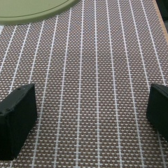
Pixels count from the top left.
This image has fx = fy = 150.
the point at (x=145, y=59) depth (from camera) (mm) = 128
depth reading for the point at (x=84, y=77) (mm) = 118
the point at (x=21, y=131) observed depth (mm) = 70
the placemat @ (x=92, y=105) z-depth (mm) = 106
